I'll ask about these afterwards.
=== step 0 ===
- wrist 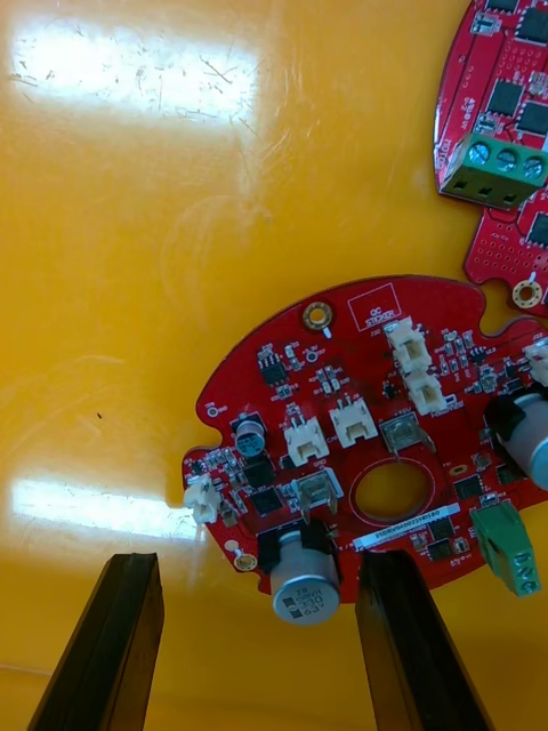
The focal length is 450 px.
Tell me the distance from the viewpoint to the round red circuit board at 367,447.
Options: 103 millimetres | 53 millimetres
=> 103 millimetres
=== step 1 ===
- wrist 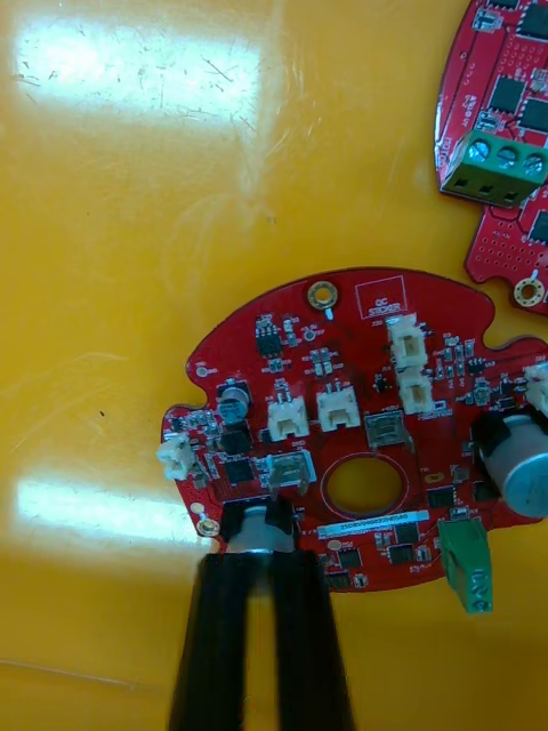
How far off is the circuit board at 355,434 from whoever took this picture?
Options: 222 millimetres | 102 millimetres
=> 102 millimetres
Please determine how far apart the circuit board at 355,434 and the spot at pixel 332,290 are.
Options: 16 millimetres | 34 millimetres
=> 34 millimetres
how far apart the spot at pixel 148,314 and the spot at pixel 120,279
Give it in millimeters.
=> 11 millimetres.
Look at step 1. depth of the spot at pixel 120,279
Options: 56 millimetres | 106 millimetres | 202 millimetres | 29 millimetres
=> 106 millimetres
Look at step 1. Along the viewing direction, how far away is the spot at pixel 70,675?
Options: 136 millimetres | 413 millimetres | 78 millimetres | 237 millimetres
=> 136 millimetres
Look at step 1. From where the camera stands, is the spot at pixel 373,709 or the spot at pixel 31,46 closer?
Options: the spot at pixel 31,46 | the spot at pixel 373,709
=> the spot at pixel 31,46
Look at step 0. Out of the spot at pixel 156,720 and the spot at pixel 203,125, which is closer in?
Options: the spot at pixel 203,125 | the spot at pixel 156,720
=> the spot at pixel 203,125
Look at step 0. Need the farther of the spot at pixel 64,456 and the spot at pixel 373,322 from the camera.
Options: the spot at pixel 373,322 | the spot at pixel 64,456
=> the spot at pixel 64,456
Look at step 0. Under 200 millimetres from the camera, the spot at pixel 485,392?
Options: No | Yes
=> Yes
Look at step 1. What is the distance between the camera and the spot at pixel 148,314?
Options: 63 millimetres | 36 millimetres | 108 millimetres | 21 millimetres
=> 108 millimetres
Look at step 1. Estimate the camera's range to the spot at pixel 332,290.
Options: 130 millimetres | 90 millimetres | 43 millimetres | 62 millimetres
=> 90 millimetres
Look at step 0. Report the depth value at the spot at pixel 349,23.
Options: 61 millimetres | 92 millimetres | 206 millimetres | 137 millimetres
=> 92 millimetres
